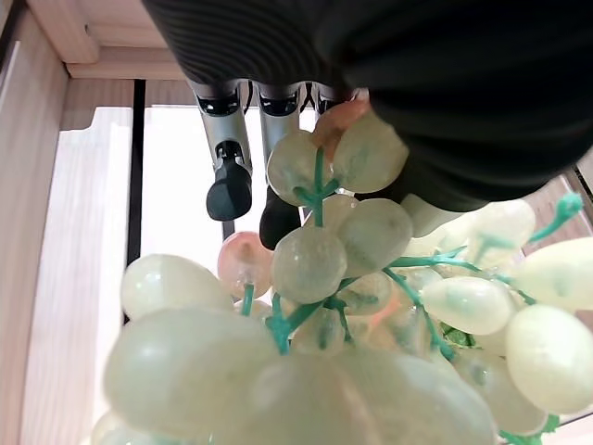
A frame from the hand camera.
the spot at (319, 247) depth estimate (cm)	7.3
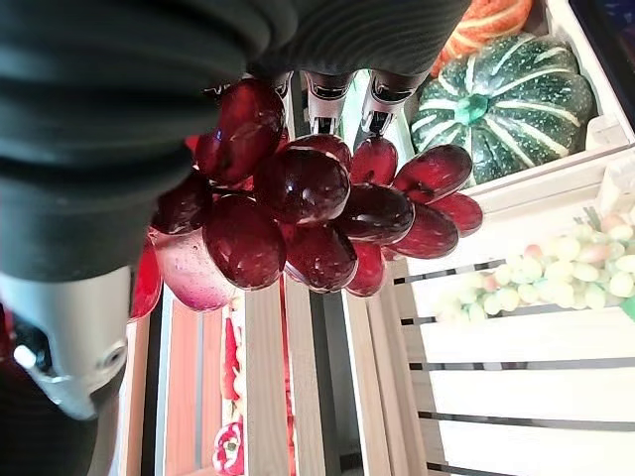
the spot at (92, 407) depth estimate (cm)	8.2
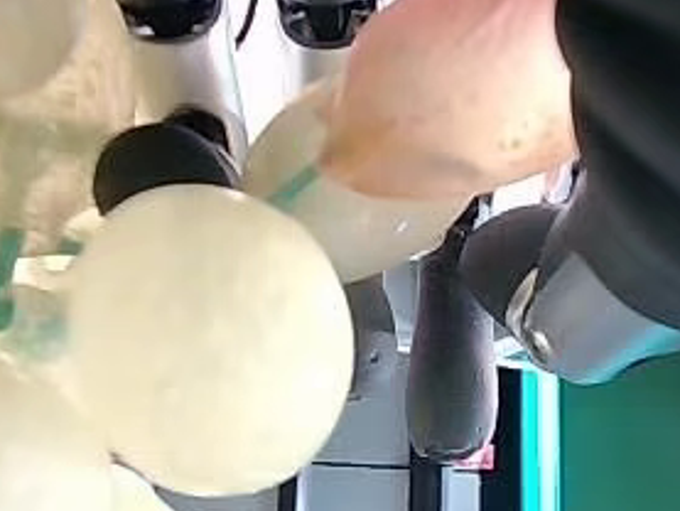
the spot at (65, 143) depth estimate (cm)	12.5
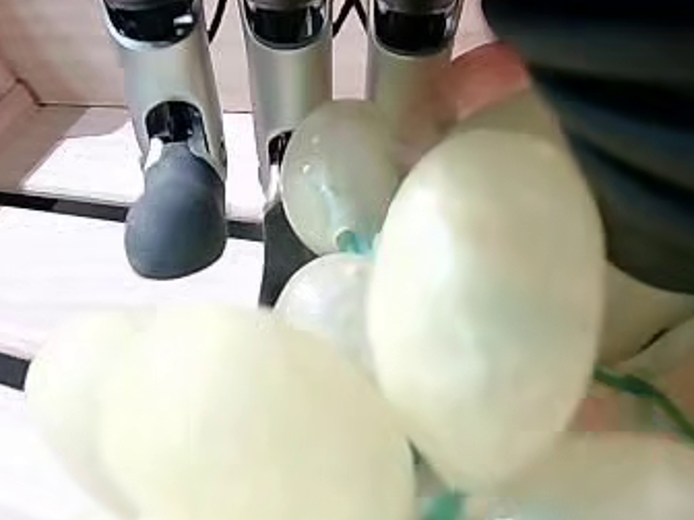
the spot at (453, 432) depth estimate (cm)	6.6
